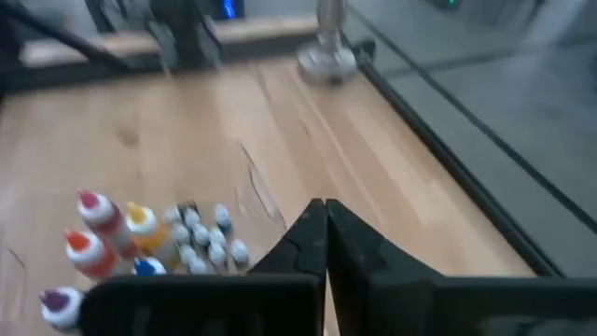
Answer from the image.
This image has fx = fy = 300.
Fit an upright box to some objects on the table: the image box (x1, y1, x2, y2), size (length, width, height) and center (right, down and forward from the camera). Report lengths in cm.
1. white bottle with orange cap: [64, 230, 131, 280]; [3.0, 2.7, 11.8]; [-19.9, 10.5, 31.3] cm

